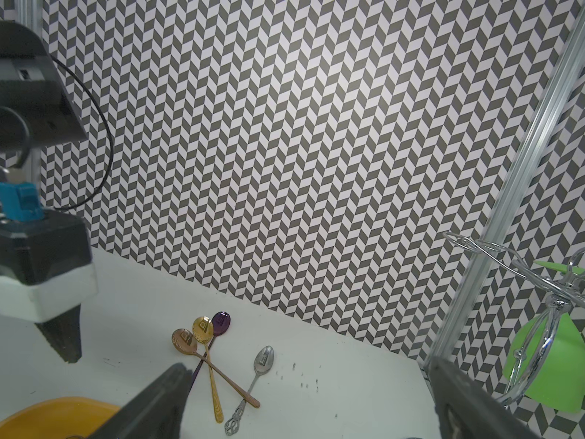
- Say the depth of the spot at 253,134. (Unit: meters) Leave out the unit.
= 0.597
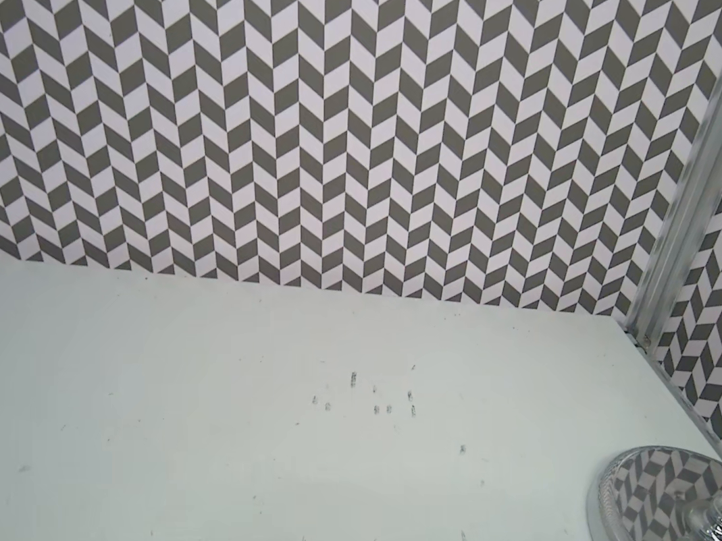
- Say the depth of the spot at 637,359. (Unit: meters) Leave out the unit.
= 0.473
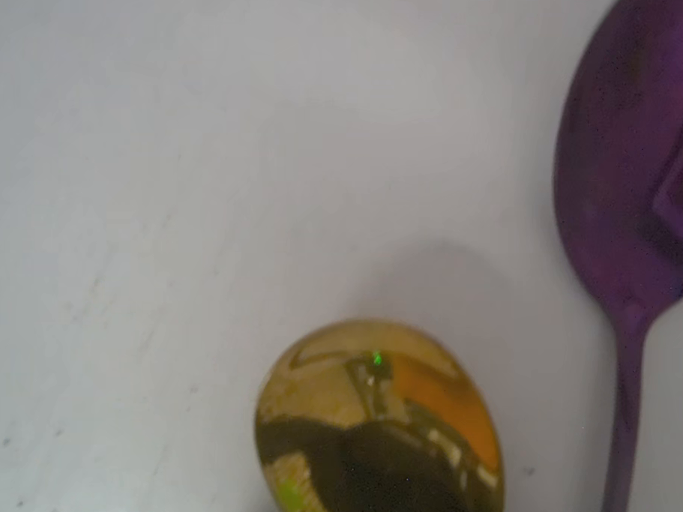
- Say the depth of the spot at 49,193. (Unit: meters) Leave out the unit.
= 0.106
